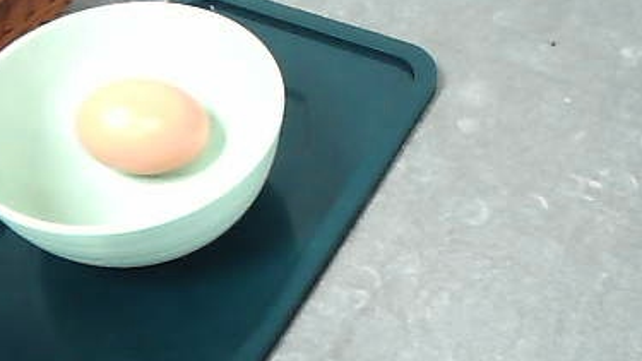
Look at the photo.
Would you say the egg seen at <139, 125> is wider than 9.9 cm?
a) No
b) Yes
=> a
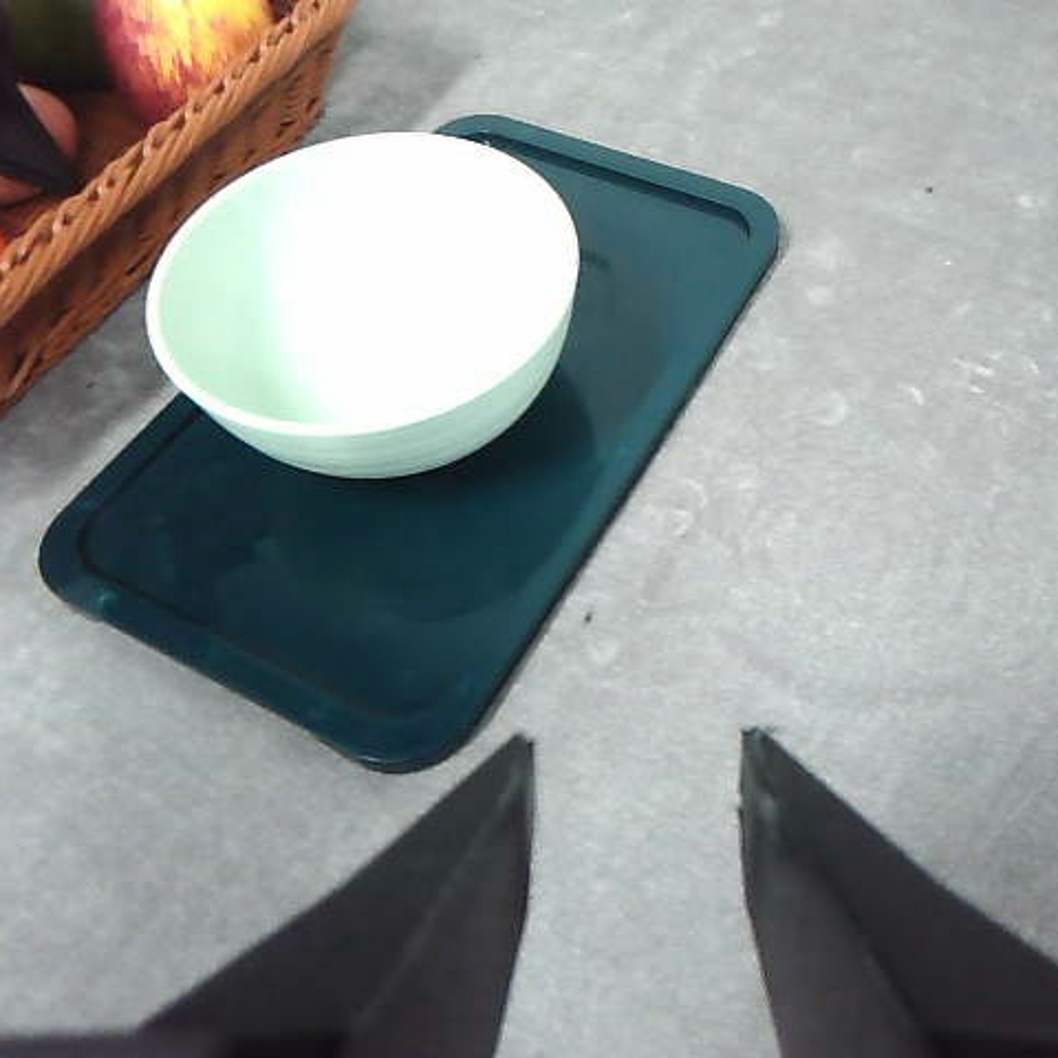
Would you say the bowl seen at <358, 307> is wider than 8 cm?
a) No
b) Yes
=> b
